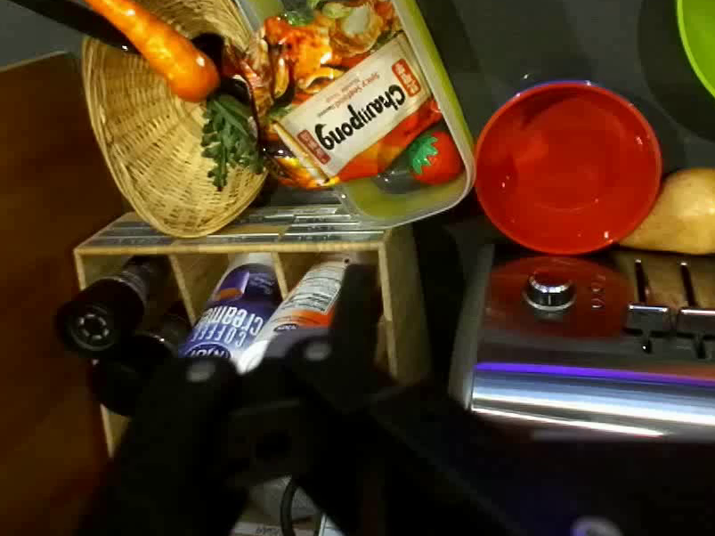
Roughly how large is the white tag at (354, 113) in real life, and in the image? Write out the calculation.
True size ≈ 11.1 cm
Edges: (303, 150), (420, 67)
Size in the image = sqrt((420 - 303)^2 + (150 - 67)^2) = 143 px
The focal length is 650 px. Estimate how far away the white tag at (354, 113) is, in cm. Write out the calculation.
Depth = focal length * true size / size in the image = 650 * 11.1 / 143 = 50.5 cm
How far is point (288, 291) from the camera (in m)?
0.557
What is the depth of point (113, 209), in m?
0.643
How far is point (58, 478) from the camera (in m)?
0.566
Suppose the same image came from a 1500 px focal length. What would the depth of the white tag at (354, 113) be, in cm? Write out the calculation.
Depth = focal length * true size / size in the image = 1500 * 11.1 / 143 = 116.4 cm
